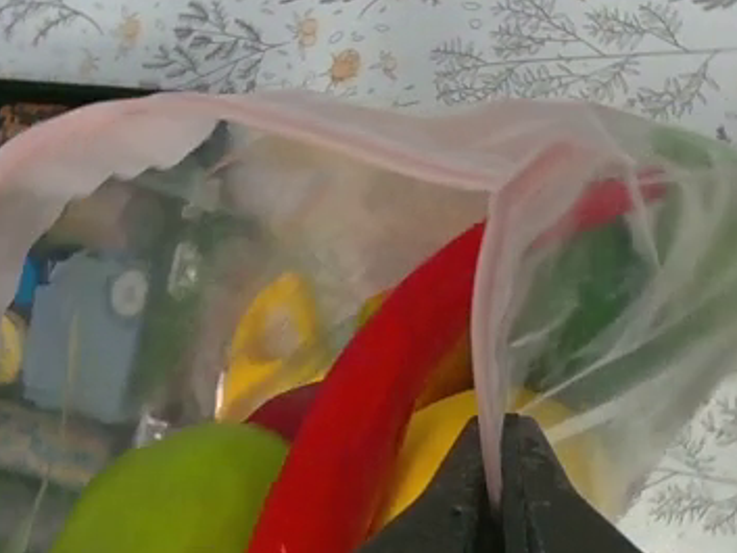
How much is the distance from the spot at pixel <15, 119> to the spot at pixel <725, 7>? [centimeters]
43.5 cm

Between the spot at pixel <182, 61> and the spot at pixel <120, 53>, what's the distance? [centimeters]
5.3 cm

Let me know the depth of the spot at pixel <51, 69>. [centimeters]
66.5 cm

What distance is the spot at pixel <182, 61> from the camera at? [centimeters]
60.9 cm

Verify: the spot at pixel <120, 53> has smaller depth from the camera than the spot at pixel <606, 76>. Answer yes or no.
no

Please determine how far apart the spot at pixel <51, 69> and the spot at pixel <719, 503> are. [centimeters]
52.3 cm

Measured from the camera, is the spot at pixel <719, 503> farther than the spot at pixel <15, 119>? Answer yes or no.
no

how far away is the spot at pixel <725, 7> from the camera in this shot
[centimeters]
44.1 cm

